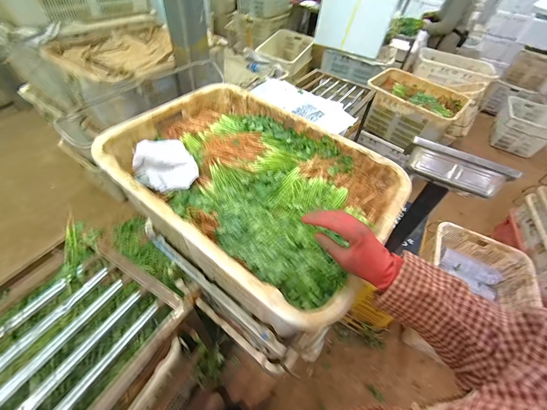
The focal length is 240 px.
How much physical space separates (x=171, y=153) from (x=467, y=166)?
29.83 inches

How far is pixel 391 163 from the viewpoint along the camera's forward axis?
0.605 m

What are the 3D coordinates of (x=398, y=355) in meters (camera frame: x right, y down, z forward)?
(0.692, 0.832, 1.315)

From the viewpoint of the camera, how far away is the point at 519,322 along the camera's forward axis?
0.941ft

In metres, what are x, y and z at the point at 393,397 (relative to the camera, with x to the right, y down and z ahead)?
(0.623, 1.003, 1.240)

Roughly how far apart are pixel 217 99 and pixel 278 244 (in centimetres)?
57.2

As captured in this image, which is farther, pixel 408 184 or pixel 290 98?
pixel 290 98

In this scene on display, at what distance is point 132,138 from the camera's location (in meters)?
0.655

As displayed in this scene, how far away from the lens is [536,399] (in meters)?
0.207

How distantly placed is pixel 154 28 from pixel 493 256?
7.827 ft

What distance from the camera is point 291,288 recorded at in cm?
47.8

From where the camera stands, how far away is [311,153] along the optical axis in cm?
68.3

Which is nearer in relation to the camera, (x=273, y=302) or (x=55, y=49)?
(x=273, y=302)

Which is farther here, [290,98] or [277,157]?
[290,98]

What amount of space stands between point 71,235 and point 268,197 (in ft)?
1.912

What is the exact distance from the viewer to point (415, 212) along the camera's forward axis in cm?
86.2

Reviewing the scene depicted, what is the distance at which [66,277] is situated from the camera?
61.8 cm

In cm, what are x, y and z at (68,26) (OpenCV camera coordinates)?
(-96.1, -83.7, 111.9)

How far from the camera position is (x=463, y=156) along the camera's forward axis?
1.909 feet

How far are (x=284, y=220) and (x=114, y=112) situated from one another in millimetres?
924

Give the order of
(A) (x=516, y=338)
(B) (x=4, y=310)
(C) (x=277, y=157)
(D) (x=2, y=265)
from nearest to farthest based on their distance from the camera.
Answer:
(A) (x=516, y=338) < (C) (x=277, y=157) < (B) (x=4, y=310) < (D) (x=2, y=265)

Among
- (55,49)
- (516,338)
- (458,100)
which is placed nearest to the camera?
(516,338)

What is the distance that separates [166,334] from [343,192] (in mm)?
539
